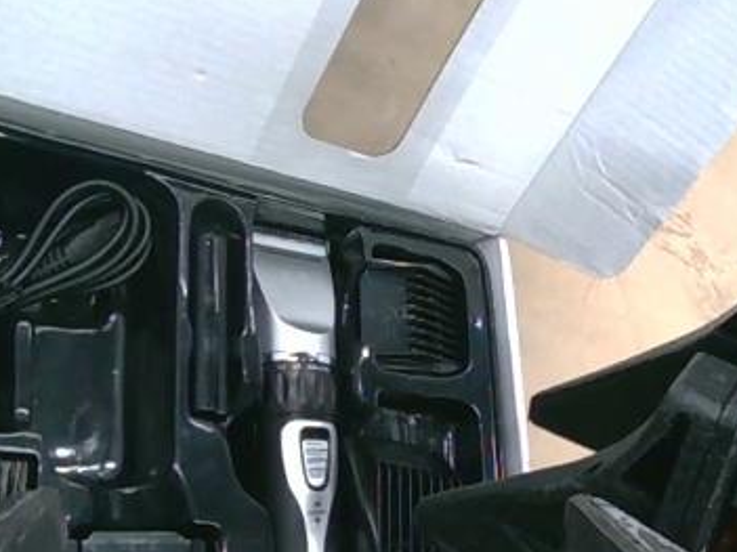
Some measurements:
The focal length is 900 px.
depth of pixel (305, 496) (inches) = 12.5
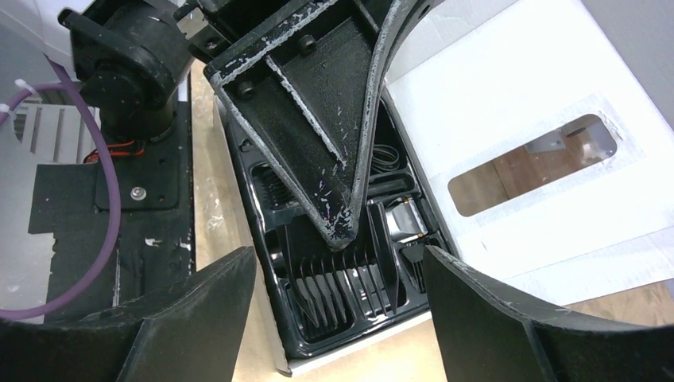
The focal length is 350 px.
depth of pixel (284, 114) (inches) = 5.3
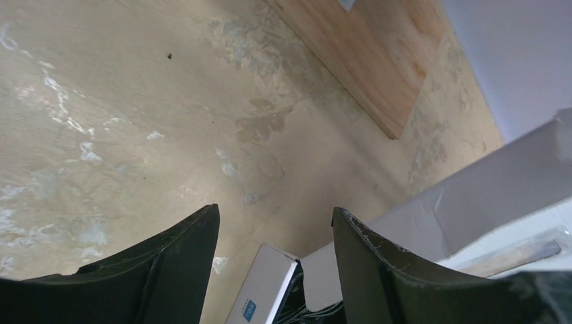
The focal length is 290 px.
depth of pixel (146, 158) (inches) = 9.4
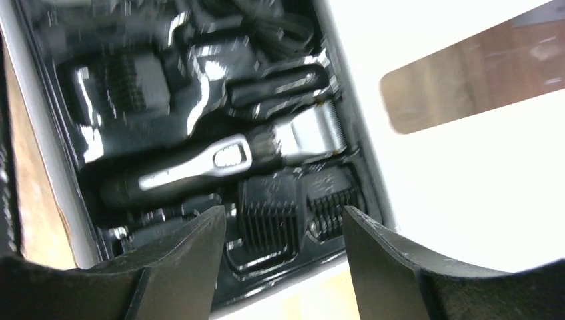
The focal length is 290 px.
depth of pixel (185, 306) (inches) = 3.4
